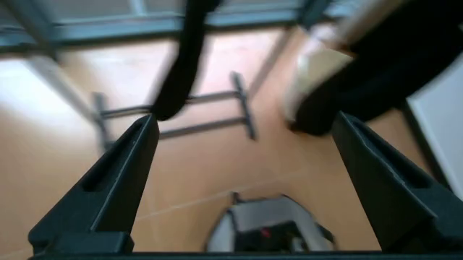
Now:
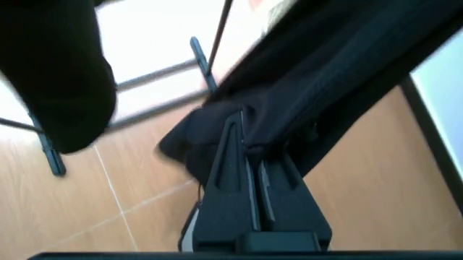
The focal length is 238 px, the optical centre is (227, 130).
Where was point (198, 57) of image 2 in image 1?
[237, 89]
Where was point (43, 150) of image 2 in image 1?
[99, 147]
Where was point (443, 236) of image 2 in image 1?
out of view
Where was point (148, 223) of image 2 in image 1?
[175, 227]
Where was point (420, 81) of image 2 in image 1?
[432, 134]
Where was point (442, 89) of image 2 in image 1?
[453, 143]
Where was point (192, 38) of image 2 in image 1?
[233, 72]
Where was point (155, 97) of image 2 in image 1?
[197, 117]
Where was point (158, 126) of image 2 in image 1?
[196, 142]
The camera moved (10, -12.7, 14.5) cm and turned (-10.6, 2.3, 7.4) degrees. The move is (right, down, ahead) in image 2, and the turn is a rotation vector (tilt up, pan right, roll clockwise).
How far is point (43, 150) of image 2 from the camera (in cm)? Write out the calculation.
Match in image 1: (99, 147)
Lens distortion: small
Corrected for the turn = (99, 147) rotated by (10.6, -2.3, -7.4) degrees = (87, 120)
Disparity in x = 87 − 43 = 44 px
Pixels from centre = 87 − 227 = -140 px
Depth = (focal length × move right − pixels from centre × move ahead) ÷ disparity = (238 × 10 − (-140) × 14.5) ÷ 44 = (2380 − (-2030)) ÷ 44 = 4410 ÷ 44 = 100.2 cm
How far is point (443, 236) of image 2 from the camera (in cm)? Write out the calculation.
Match in image 1: out of view, so can't triangulate
Depth ≈ 130.7 cm
